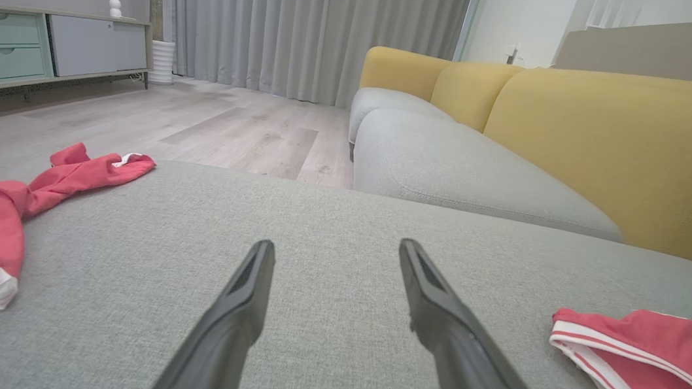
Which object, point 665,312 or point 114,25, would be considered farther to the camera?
point 114,25

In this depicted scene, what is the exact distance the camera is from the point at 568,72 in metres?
1.226

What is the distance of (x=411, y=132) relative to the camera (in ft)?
3.595

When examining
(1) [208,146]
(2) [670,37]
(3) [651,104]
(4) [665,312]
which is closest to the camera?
(4) [665,312]

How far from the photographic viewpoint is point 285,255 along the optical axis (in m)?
0.287

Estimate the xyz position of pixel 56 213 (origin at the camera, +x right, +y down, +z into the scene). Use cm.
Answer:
(-28.9, 1.8, 30.2)

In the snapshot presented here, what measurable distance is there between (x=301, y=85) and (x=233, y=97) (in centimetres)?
89.6

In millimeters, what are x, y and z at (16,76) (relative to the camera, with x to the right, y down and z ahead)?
(-1660, -602, 1539)

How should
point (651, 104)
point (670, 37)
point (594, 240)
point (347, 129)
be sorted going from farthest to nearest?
point (347, 129)
point (670, 37)
point (651, 104)
point (594, 240)

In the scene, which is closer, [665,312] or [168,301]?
[168,301]

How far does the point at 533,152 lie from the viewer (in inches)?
48.11

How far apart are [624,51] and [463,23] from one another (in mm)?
2493

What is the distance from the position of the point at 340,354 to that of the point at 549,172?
1.148 metres

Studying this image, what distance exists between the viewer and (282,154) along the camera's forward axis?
1791 millimetres

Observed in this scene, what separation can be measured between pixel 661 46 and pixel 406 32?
270.0 centimetres

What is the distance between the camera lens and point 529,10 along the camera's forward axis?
214.5 centimetres

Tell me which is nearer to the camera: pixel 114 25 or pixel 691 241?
pixel 691 241

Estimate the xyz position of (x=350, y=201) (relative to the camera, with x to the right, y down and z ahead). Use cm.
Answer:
(0.8, 1.1, 43.6)

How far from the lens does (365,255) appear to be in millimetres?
309

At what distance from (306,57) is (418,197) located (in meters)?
3.293

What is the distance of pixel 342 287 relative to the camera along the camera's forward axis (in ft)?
0.854

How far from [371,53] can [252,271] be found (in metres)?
3.006

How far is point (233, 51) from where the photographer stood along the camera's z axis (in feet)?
11.757
